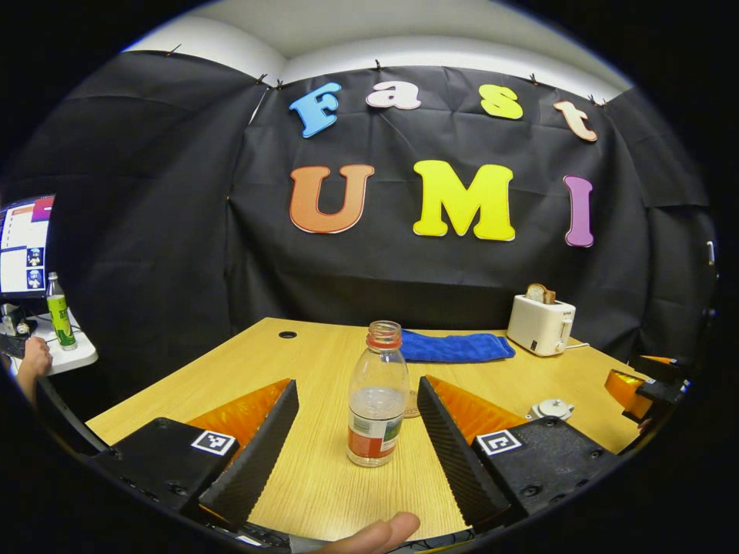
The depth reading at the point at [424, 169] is 28.2 inches.
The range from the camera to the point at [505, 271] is 27.0 inches.
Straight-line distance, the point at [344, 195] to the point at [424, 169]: 11.2 inches.
